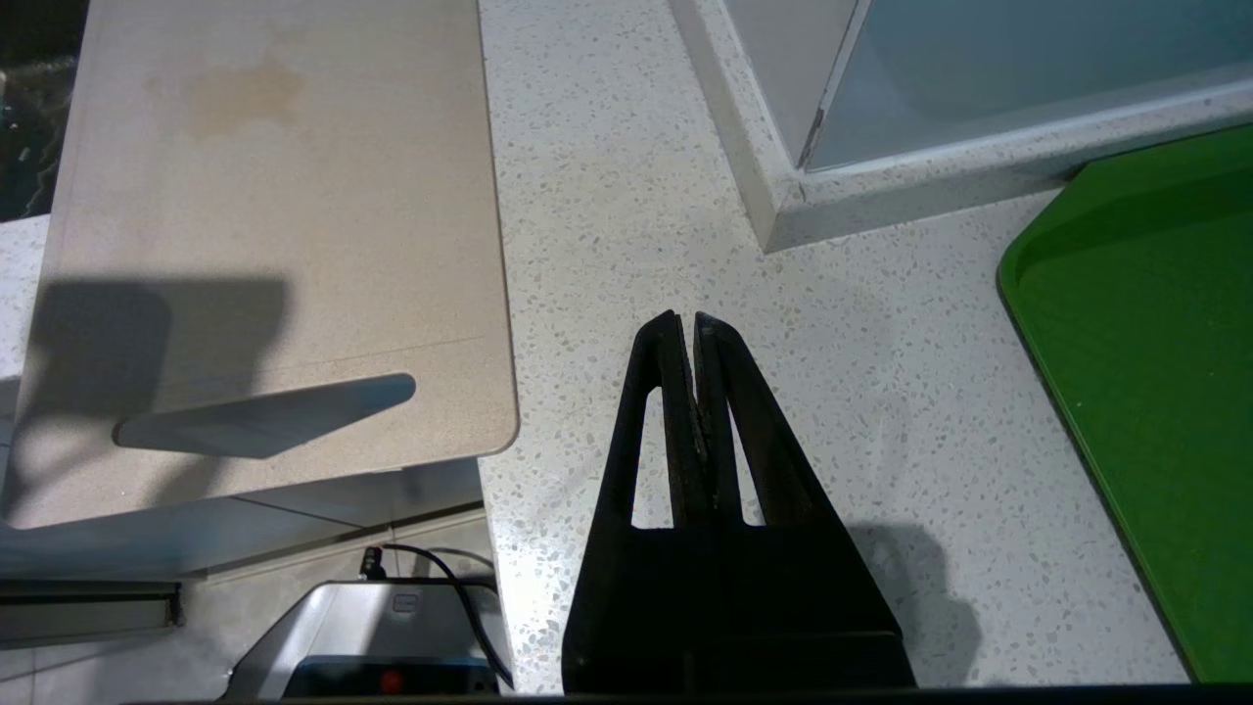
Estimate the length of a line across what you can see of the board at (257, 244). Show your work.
Physical size ≈ 27.0 cm
Edges: (42, 266), (498, 221)
Apparent size = √((498 - 42)² + (266 - 221)²) = 458 px
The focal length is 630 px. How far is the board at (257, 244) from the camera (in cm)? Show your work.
Distance = focal length · physical size / apparent size = 630 · 27.0 / 458 = 37.1 cm
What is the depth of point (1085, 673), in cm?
29.6
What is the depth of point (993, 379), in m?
0.351
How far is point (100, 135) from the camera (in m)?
0.402
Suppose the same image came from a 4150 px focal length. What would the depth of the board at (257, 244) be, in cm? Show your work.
Distance = focal length · physical size / apparent size = 4150 · 27.0 / 458 = 244.7 cm
